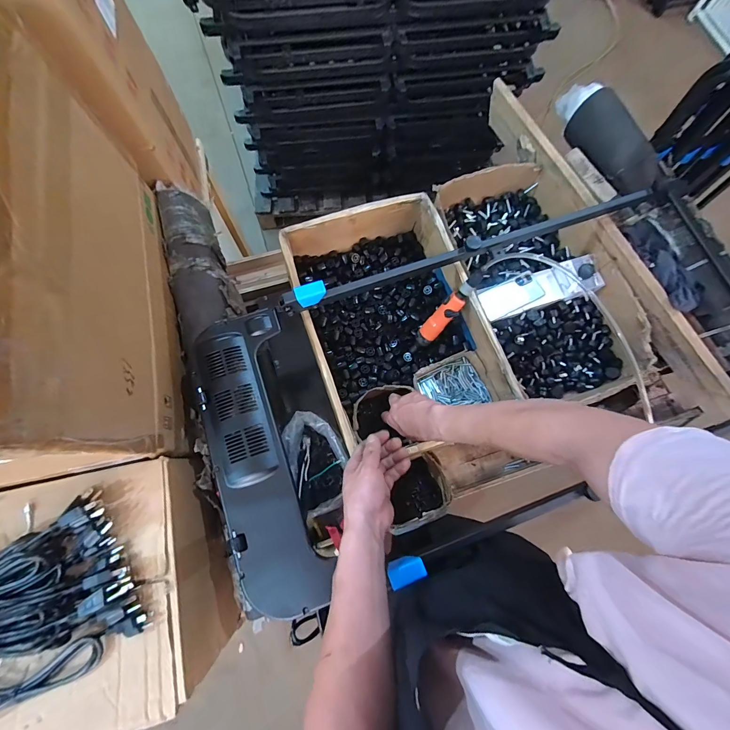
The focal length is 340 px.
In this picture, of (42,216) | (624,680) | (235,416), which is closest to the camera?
(624,680)

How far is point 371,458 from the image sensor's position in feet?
1.652

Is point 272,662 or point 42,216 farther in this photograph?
point 272,662

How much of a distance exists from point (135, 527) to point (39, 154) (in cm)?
51.8

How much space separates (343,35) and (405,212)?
663 millimetres

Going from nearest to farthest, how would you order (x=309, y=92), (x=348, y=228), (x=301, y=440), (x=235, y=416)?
(x=235, y=416), (x=301, y=440), (x=348, y=228), (x=309, y=92)

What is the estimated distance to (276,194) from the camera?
1599 mm

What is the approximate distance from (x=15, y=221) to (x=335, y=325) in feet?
1.754

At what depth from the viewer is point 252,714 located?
1212 millimetres

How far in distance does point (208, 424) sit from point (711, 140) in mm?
1369

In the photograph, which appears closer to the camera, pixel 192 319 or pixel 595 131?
pixel 192 319

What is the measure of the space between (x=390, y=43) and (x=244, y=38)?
0.428m

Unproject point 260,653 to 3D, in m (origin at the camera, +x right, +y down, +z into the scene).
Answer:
(-0.384, 1.058, 1.249)

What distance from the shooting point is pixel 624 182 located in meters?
0.826

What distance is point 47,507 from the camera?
20.70 inches

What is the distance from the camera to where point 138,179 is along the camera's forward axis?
646 mm

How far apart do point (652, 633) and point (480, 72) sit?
1907 mm

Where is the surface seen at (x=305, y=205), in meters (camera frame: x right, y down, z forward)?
(-0.285, -0.765, 1.633)

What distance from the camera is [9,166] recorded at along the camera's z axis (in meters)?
0.365

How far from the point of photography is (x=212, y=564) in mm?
604

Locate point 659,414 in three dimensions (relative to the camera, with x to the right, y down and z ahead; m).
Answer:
(0.774, 0.131, 0.897)

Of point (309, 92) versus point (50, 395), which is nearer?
point (50, 395)

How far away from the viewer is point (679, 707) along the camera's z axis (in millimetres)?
185
